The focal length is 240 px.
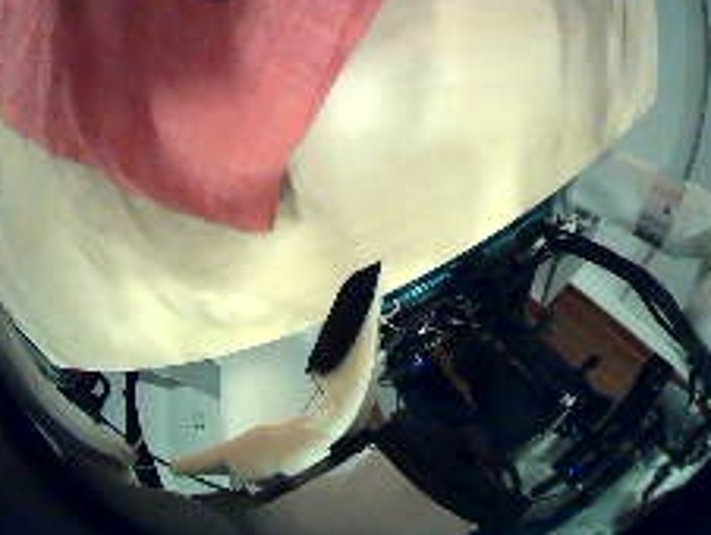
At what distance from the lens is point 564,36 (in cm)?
7.0

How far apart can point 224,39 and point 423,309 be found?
1.058 feet

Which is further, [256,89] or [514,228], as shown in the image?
[514,228]

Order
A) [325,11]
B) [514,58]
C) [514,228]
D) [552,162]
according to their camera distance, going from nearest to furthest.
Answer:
1. [325,11]
2. [514,58]
3. [552,162]
4. [514,228]

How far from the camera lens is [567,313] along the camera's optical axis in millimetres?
1141

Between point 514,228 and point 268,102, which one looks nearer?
point 268,102

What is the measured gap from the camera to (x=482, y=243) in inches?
10.37

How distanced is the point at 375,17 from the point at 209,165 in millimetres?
88

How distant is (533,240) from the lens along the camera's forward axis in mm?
304

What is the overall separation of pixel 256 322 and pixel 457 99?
18.1 centimetres

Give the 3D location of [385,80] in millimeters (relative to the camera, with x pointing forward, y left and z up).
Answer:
(78, -11, 77)

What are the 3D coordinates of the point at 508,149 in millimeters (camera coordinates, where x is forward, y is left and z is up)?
(123, -101, 70)

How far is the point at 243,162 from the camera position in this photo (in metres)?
0.08

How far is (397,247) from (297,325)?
3.49 inches

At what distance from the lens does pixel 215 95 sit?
0.197ft

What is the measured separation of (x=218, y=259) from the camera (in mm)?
119

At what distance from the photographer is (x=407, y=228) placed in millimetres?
140

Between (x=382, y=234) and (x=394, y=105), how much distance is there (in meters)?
0.07

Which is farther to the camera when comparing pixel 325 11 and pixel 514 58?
pixel 514 58

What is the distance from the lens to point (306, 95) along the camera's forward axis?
68 millimetres

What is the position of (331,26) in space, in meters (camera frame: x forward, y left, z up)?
(0.052, 0.011, 0.078)

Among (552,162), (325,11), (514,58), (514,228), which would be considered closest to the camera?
(325,11)

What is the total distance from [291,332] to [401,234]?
10.4 cm
